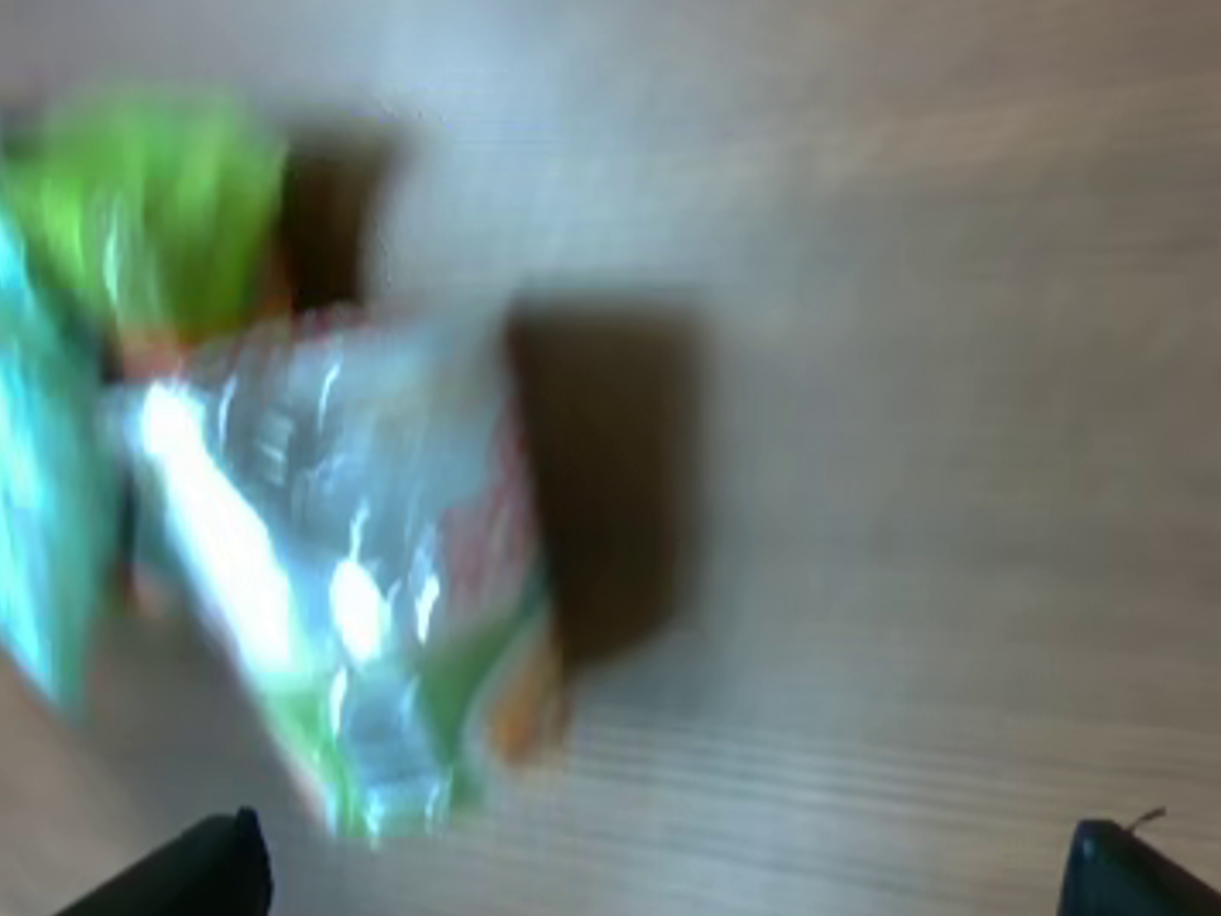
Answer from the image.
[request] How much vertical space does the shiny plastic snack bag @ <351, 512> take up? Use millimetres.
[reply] I'd say 88 mm.
